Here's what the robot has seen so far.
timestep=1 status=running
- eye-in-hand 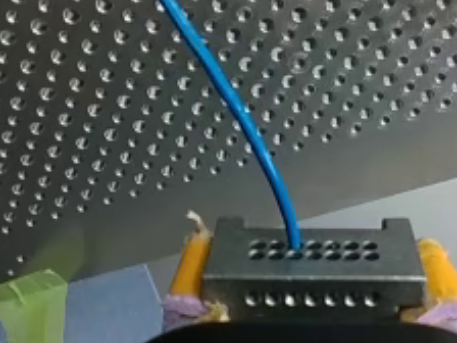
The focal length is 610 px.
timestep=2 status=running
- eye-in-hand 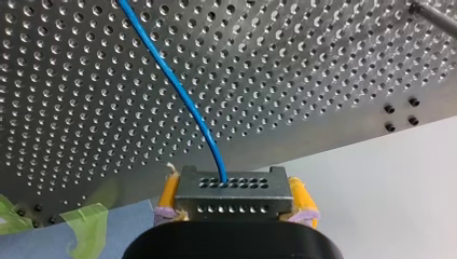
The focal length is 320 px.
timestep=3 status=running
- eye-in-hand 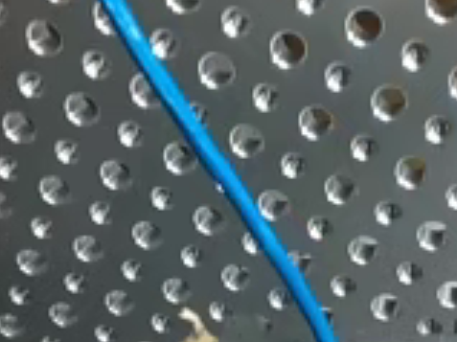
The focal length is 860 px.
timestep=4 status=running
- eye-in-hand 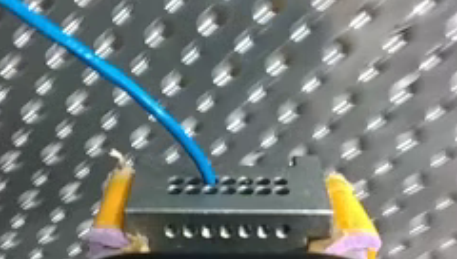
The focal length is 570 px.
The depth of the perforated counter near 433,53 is 7.7 inches.
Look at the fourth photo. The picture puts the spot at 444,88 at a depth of 7.9 inches.
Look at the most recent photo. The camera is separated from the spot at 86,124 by 8.9 inches.
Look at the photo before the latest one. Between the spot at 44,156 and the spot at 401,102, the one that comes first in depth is the spot at 401,102.
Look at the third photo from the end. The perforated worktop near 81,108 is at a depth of 14.8 inches.
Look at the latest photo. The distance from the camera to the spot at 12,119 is 9.0 inches.
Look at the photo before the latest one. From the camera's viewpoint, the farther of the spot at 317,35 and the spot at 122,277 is the spot at 122,277.
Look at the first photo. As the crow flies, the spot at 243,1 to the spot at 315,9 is 1.6 inches.
